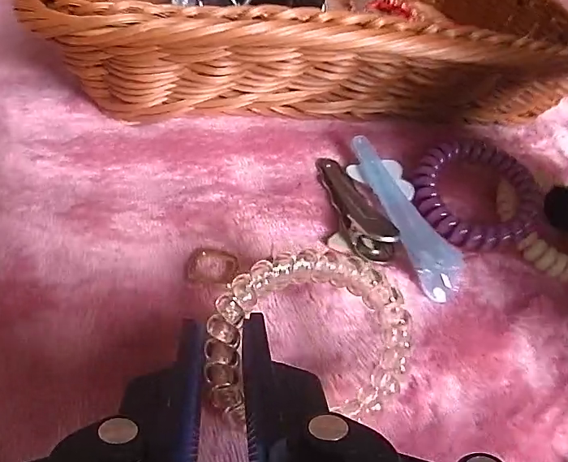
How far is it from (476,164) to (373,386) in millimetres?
129

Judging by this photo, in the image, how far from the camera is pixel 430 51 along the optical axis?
0.538ft

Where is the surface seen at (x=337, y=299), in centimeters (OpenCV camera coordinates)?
(1.7, 2.1, 15.3)

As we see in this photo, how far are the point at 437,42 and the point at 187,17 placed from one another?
88mm

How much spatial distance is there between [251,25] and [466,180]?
118 millimetres

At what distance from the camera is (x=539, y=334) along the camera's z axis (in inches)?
6.22

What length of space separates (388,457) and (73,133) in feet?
0.532

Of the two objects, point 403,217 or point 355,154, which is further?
point 355,154

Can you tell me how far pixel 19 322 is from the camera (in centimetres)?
12.2

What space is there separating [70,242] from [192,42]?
0.072 metres

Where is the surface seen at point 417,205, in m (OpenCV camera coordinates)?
(0.051, -0.010, 0.186)

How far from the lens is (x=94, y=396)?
115mm

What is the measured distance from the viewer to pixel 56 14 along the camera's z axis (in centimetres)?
12.9

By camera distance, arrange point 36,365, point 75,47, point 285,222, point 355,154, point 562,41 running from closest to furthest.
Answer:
point 36,365 < point 75,47 < point 285,222 < point 355,154 < point 562,41

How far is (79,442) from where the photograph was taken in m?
0.073

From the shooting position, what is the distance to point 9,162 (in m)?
0.162

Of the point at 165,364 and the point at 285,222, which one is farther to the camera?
the point at 285,222

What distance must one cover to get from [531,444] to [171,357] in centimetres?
11.0

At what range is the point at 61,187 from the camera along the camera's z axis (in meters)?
0.160

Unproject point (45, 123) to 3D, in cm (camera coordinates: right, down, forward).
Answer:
(-9.5, -4.3, 18.0)

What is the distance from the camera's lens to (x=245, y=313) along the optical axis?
12.7cm

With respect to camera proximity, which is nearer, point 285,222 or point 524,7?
point 285,222

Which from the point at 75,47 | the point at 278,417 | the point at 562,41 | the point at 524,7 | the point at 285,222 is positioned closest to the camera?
the point at 278,417
